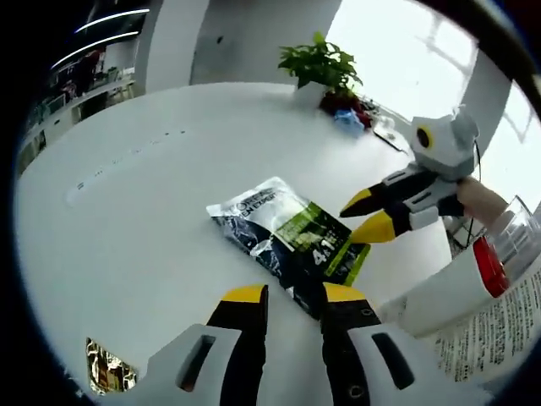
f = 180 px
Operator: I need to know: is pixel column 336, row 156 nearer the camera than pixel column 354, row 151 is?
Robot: Yes
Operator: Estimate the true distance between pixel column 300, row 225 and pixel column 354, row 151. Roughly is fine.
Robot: 336 mm or so.
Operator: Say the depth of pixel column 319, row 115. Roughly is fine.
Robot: Its depth is about 639 mm.
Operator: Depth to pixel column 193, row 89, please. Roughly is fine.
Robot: The camera is 576 mm from pixel column 193, row 89.
